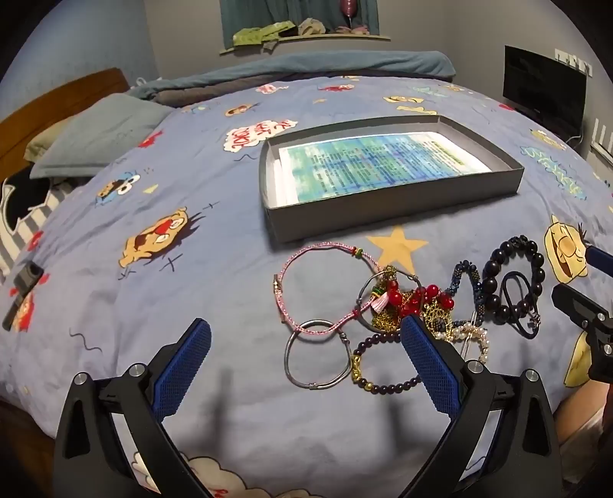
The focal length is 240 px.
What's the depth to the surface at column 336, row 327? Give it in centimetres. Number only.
15.1
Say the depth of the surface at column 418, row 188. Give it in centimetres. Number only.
17.5
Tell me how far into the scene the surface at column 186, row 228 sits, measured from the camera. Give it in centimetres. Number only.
23.4
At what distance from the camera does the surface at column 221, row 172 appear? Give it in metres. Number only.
0.315
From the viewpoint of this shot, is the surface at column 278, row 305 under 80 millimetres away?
No
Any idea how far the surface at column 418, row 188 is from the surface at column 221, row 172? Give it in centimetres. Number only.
26.6
